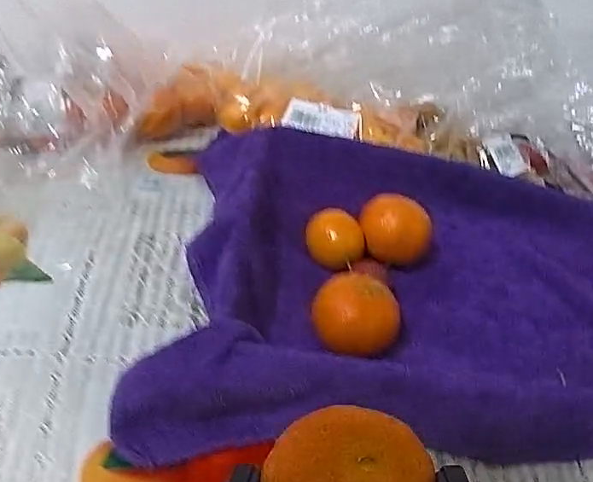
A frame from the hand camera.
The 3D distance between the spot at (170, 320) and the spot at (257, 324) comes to 1.9 inches.
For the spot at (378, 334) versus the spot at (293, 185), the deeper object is the spot at (293, 185).
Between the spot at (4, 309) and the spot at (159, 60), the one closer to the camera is the spot at (4, 309).
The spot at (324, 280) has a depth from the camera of 11.3 inches.
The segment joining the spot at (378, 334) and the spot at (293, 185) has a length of 5.5 inches.
